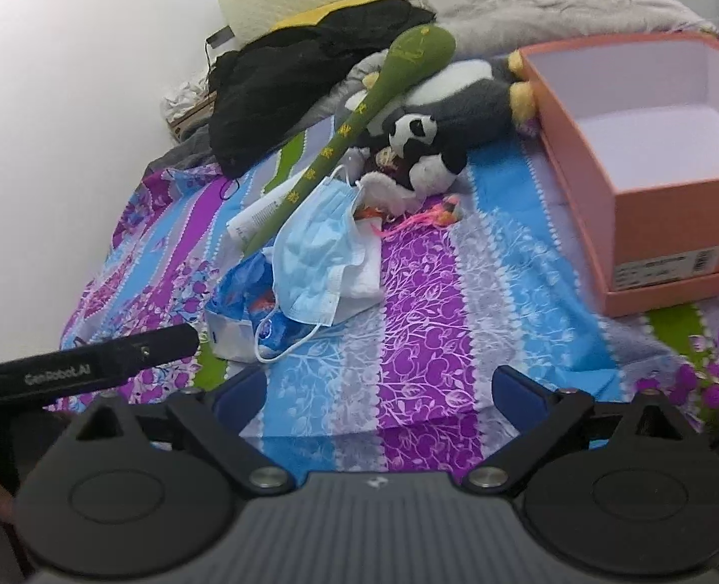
(1) what depth is the light blue face mask seen at (318, 250) at
I need it in mm. Digits only.
Solution: 380
(2) Measure the straight-line distance from the black garment seen at (313, 80) to the striped floral bedsheet seen at (424, 291). I need it in mm. Digits only.
Solution: 550
(3) please estimate depth for the green plush club seen at (368, 115)
I need it in mm. Digits only.
Solution: 461
(4) Compute the depth of the blue patterned pouch seen at (242, 297) in camera coordinates. I need it in mm. Digits only.
Solution: 367
(5) Tell me the distance from the camera to the black garment seen at (313, 80). I need it in mm. Digits only.
Solution: 659
(6) Quick one: depth of the small panda plush seen at (424, 145)? I need it in mm. Digits only.
Solution: 415
